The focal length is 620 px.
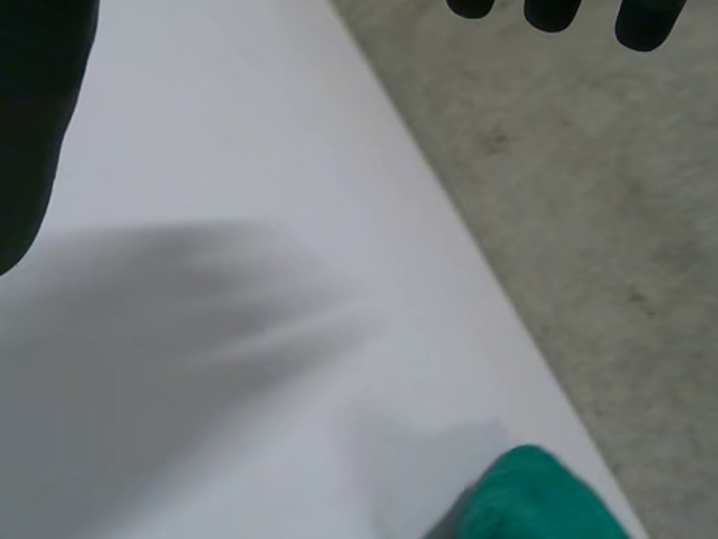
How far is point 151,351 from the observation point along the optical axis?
222mm

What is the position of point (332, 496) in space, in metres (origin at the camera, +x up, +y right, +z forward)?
(-0.094, -0.011, 0.260)

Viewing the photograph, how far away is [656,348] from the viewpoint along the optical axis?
22.70 inches

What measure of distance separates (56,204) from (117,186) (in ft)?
0.108

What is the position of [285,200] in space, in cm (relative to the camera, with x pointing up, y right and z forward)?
(4.0, -4.2, 35.4)

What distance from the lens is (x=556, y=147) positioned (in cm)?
59.4

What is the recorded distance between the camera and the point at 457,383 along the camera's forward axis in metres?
0.414

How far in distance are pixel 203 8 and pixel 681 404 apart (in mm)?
530

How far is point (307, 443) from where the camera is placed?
0.868 ft

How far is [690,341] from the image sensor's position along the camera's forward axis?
56.3 cm

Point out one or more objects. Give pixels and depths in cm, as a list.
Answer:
- grey floor (676, 257): 55.9 cm

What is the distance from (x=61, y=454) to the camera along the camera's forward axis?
0.178 meters

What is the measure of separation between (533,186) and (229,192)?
0.385 m

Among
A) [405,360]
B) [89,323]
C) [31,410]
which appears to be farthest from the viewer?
[405,360]

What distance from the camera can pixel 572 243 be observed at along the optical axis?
0.599m

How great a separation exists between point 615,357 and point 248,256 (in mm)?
432

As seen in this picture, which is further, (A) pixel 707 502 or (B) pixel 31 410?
(A) pixel 707 502

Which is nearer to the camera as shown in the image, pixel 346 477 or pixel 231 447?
pixel 231 447
